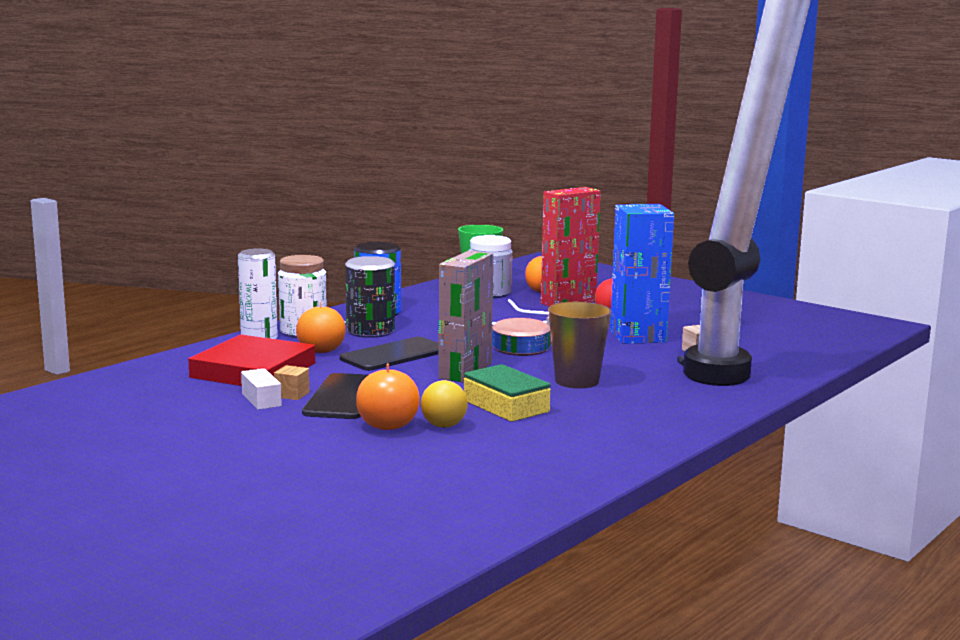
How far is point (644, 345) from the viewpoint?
1.863 m

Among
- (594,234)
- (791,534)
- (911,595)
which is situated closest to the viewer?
(594,234)

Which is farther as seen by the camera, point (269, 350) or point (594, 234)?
point (594, 234)

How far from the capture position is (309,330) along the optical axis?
1769 millimetres

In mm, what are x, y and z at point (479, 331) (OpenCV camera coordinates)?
(-1, 16, 1711)

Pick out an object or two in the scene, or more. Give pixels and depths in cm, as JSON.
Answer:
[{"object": "can", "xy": [370, 296], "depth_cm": 186.1}]

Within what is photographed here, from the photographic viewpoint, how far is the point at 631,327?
1.864 meters

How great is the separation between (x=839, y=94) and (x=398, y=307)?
3213 mm

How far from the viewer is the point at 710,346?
1693 mm

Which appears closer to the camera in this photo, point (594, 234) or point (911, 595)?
point (594, 234)

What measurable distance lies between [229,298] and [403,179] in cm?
94.4

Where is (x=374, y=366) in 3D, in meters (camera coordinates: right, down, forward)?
(-0.145, 0.064, 1.729)

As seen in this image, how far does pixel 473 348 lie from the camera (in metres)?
1.700

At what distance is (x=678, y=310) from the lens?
6.751 feet

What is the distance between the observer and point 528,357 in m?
1.798

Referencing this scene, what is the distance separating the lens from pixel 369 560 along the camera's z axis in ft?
3.863

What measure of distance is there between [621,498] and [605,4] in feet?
12.415

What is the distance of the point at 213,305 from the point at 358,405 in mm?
3962
